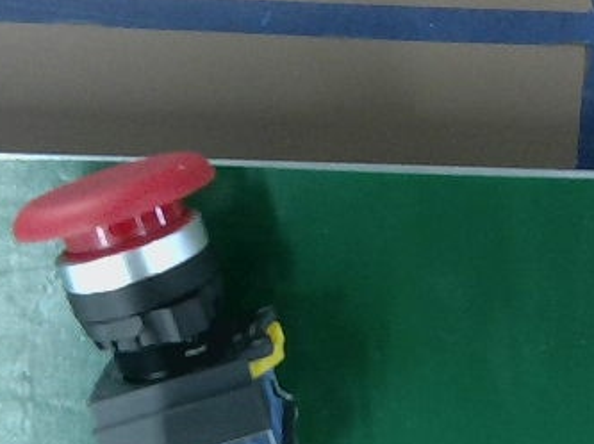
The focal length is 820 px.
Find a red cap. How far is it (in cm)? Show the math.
Location: (123, 205)
Opposite edges: (22, 240), (213, 177)
Apparent size = √((213 - 22)² + (240 - 177)²) = 201 px
Actual size ≈ 3.9 cm
Depth = focal length · actual size / apparent size = 820 · 3.9 / 201 = 15.9 cm
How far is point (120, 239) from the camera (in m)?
0.157
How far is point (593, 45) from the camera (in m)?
0.242
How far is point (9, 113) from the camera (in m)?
0.245
